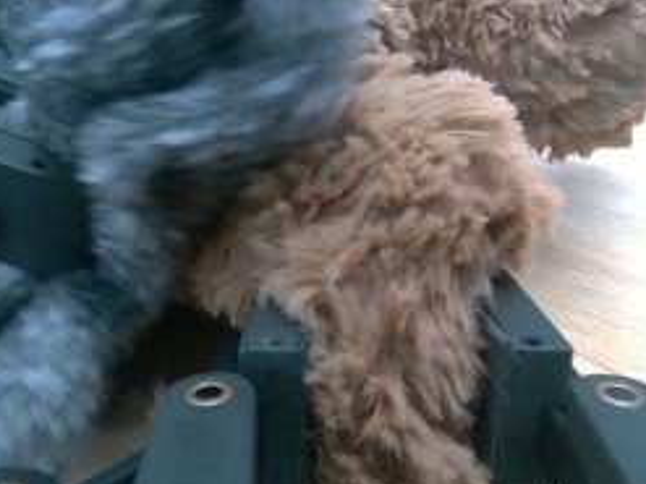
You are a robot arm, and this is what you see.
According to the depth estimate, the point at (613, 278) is 18.8 cm from the camera.
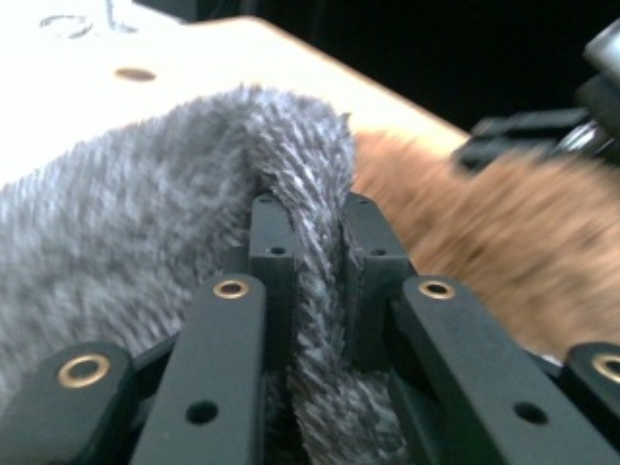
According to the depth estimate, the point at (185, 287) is 11.4 cm from the camera.
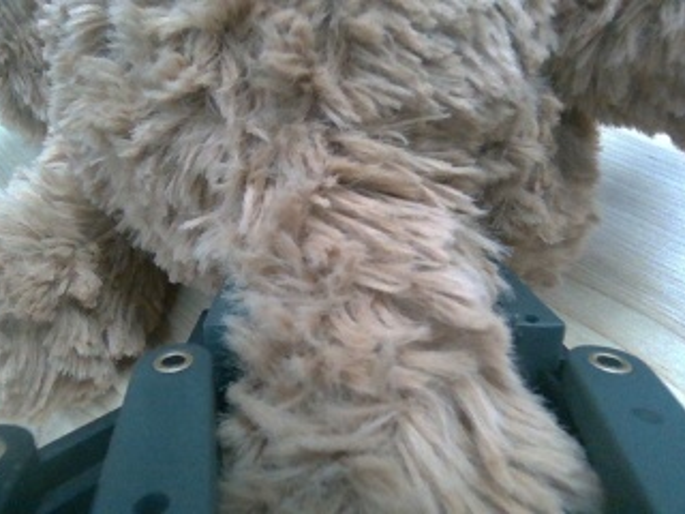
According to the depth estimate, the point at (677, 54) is 9.2 cm from the camera.
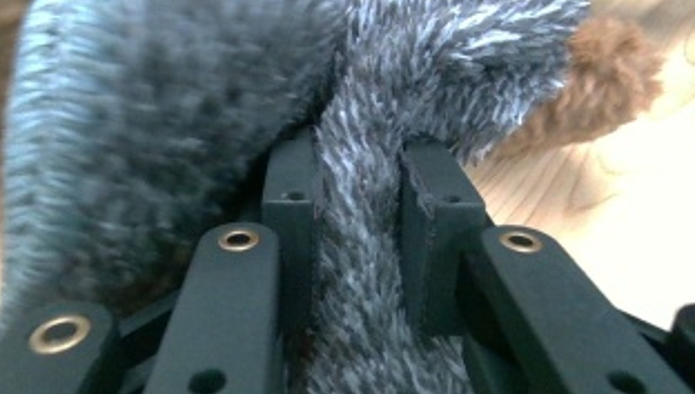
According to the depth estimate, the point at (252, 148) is 9.7 cm from the camera.
